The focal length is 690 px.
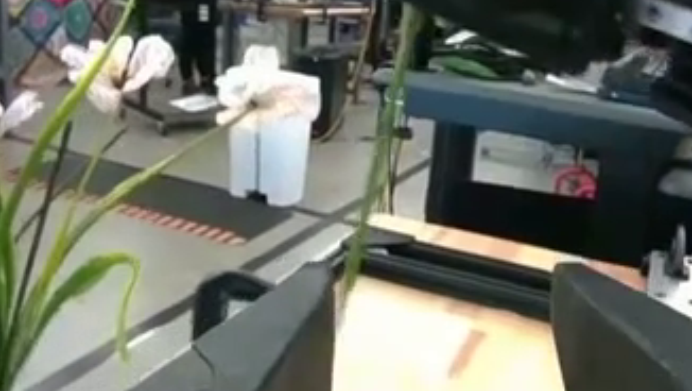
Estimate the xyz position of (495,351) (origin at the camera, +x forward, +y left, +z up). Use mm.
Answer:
(565, -124, -128)

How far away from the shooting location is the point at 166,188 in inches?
139.45

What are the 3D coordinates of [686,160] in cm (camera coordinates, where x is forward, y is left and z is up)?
(94.0, -48.1, 4.9)

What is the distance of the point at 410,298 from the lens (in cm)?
64.2

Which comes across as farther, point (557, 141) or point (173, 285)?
point (173, 285)

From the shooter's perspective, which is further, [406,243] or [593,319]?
[406,243]

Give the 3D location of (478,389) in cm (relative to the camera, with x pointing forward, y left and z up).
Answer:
(50.9, -9.9, -14.3)

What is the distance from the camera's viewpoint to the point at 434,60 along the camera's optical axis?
110.3 cm

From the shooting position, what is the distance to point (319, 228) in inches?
126.32

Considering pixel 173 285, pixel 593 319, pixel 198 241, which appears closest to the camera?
pixel 593 319

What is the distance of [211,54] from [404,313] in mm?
4557

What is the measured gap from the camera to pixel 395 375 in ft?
1.705

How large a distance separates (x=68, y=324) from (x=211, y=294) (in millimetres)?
1869

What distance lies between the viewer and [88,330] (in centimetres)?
221.6

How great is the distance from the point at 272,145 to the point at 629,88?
2.535m

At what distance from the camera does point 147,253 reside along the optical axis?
2783mm

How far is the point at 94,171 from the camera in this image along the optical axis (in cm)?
354.2

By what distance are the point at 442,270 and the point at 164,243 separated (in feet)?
7.840

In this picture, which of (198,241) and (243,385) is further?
(198,241)

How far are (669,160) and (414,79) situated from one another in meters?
0.379

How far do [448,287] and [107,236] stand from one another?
8.207 ft

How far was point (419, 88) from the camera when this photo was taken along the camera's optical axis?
3.340 feet

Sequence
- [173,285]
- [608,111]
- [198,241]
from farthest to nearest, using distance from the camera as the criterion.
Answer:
1. [198,241]
2. [173,285]
3. [608,111]
